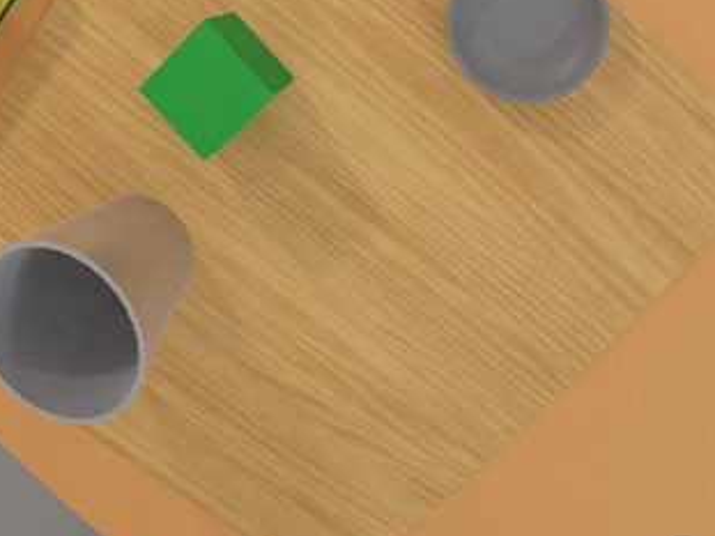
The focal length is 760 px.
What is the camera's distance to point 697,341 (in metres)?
0.39

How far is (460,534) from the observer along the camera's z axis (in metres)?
0.46

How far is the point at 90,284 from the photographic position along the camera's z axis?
0.40m

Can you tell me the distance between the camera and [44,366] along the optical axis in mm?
349

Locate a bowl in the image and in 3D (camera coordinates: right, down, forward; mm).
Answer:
(527, 24), at (77, -113, 332)

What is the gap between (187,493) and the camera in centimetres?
47.1

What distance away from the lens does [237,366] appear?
42.8cm

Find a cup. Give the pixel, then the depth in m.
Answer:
(74,316), 0.382 m

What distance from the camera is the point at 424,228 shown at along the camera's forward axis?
38.2 centimetres

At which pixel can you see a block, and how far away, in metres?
(214, 83), 0.321 metres

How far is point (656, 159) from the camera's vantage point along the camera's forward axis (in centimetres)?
35.1
